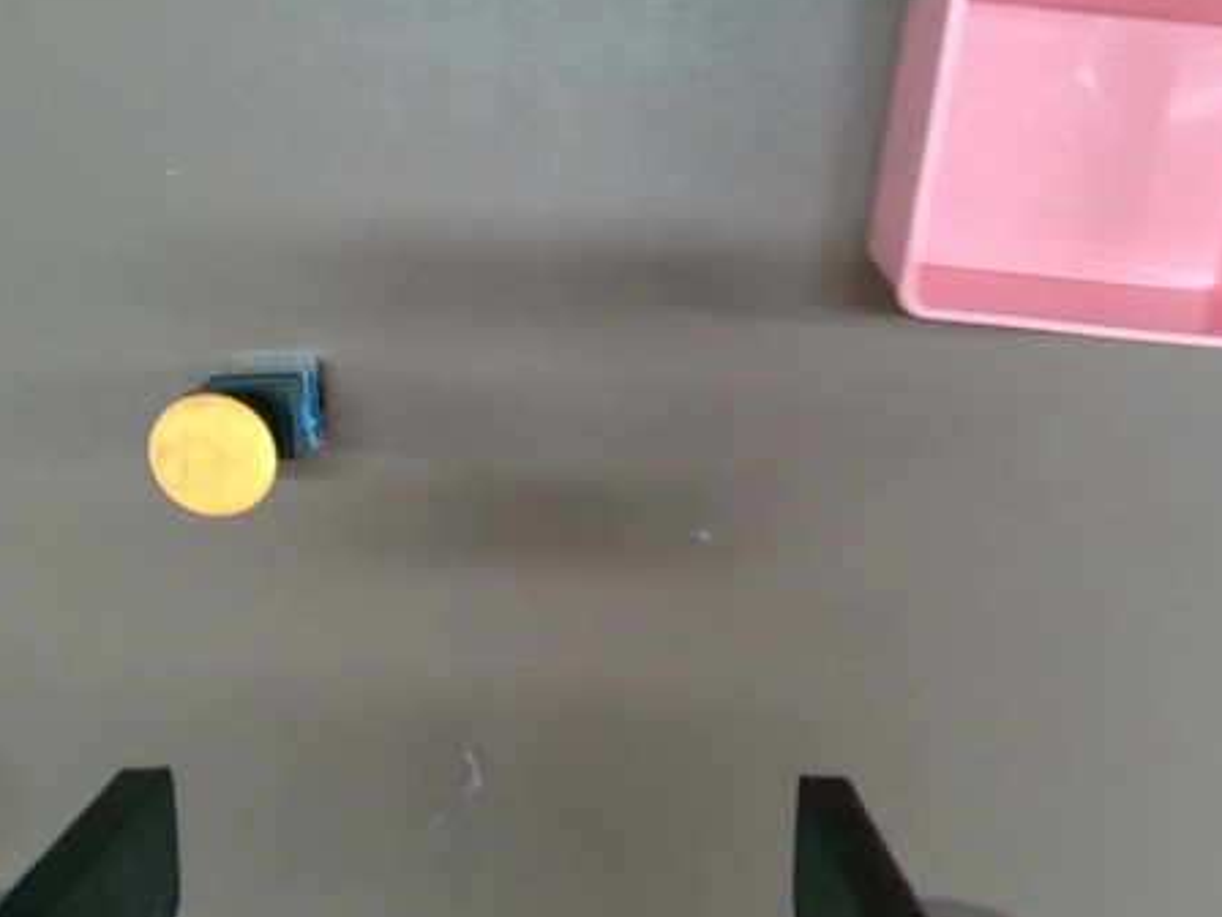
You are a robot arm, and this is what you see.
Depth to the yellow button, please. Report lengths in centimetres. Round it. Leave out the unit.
32

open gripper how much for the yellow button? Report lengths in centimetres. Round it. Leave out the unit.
4

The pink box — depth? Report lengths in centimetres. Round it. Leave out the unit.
37

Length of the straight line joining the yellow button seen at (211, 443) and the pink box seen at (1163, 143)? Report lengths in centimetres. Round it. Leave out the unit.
34

